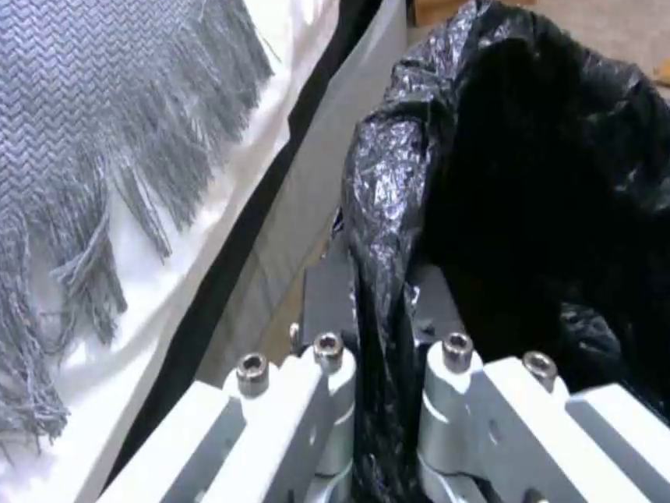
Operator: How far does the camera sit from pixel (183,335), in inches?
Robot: approx. 16.7 in
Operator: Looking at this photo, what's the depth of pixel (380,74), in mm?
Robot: approx. 1013 mm
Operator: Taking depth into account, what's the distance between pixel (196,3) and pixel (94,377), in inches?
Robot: approx. 10.7 in
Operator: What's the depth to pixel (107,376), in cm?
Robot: approx. 28.7 cm
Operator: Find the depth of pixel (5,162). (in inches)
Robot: approx. 9.3 in
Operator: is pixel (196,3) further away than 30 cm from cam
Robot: yes
